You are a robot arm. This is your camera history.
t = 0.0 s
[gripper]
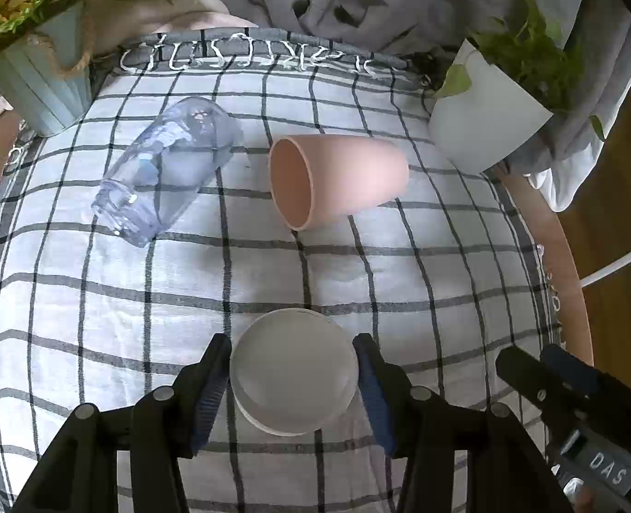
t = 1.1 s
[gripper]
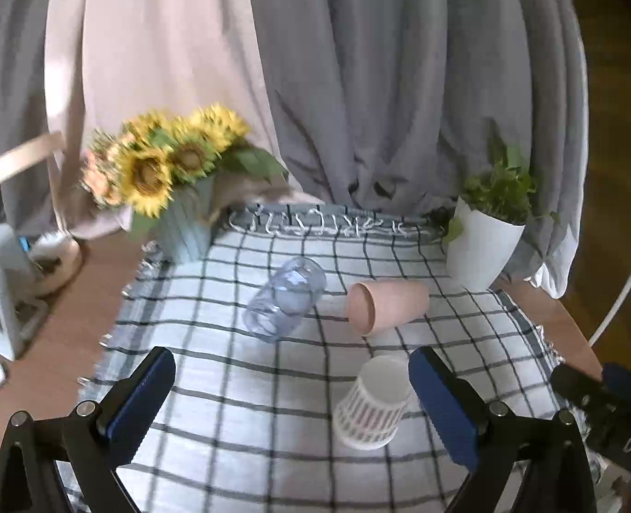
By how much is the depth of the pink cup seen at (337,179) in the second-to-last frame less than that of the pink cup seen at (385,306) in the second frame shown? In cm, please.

16 centimeters

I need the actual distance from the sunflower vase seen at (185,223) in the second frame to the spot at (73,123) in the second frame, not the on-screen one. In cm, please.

43 centimeters

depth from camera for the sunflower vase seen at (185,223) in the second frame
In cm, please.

44 centimeters

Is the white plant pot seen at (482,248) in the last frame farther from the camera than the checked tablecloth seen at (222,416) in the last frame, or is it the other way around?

the white plant pot

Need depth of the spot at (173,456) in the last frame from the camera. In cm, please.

21 centimeters

